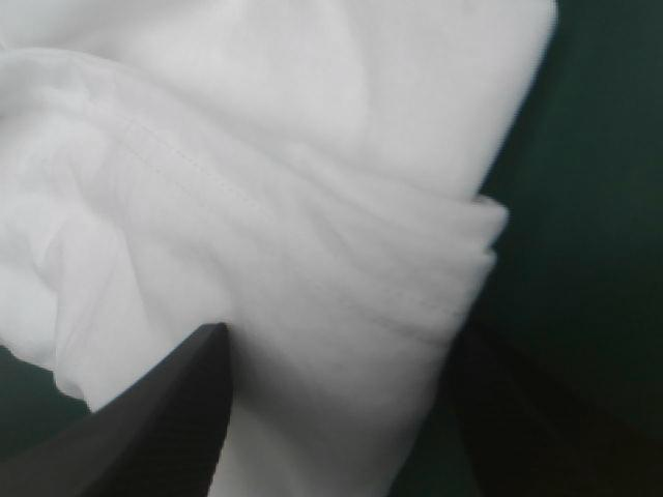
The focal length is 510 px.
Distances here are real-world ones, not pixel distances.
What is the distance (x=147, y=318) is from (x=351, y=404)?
63 mm

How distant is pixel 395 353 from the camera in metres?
0.113

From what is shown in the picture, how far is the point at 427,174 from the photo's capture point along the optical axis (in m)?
0.112

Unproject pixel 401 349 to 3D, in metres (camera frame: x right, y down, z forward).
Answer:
(0.016, 0.027, 0.113)

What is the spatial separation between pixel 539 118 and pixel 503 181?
0.015 m

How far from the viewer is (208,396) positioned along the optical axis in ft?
0.340

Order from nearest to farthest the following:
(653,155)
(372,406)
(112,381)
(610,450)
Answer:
(610,450)
(653,155)
(372,406)
(112,381)

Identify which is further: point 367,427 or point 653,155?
point 367,427

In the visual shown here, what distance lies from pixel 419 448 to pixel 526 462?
5.7 centimetres

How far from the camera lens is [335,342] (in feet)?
0.379

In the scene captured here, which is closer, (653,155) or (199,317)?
(653,155)

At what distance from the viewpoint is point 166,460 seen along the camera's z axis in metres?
0.082

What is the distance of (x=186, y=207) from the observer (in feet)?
0.440

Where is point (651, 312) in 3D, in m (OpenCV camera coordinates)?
(0.060, 0.017, 0.097)

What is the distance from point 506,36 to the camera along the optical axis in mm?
100

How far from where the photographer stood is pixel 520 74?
0.330ft

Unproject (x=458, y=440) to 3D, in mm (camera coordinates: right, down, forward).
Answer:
(31, 52, 125)

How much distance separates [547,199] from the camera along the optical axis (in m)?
0.107

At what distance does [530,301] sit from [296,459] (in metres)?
0.070

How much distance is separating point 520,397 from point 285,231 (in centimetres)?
6.1

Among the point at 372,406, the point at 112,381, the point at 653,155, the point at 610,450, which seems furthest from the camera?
the point at 112,381

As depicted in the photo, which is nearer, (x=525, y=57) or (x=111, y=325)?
(x=525, y=57)

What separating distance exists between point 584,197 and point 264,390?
8.5 cm
